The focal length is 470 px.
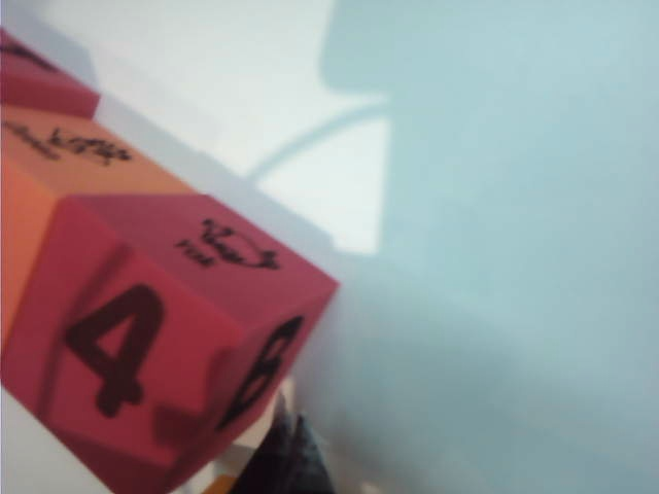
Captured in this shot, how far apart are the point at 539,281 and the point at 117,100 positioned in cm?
13.5

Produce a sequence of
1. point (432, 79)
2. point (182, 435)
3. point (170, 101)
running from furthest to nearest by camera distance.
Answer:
point (170, 101), point (432, 79), point (182, 435)

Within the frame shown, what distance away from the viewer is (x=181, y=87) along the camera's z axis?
0.141 metres

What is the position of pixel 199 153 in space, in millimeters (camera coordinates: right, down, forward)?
(-41, -28, 142)

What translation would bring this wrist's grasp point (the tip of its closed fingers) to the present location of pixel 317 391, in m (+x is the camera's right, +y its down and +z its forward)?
(0.004, 0.005, 0.041)

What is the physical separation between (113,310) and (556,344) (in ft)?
0.326

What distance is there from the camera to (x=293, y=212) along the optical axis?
133 mm

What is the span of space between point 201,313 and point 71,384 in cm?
3.9

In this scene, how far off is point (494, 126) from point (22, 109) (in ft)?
0.410

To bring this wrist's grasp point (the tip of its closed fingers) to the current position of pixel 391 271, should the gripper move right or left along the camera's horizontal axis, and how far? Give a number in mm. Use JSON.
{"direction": "right", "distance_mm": 24}

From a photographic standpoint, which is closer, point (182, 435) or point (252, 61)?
point (182, 435)

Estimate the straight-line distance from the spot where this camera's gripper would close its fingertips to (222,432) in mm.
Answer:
25

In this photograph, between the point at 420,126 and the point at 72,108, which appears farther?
the point at 72,108

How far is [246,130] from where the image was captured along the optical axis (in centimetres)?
13.5

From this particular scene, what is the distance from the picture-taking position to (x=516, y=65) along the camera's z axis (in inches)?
4.27

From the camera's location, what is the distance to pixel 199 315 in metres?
0.086

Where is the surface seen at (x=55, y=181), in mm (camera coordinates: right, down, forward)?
(-60, -14, 101)

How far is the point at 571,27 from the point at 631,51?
1.3 cm

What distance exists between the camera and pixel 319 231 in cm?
13.1

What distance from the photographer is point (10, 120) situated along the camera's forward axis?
4.64 inches

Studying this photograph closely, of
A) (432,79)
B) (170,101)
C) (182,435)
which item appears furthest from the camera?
(170,101)

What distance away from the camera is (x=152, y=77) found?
0.144 m

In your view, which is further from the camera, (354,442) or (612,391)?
(354,442)

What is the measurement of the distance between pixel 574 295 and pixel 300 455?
0.072 m

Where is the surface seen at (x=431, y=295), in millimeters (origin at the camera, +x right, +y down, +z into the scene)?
(25, 13, 122)

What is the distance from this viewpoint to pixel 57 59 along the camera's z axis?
15.7 centimetres

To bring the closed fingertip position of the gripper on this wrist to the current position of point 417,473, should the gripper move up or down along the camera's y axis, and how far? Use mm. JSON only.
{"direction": "down", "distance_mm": 25}
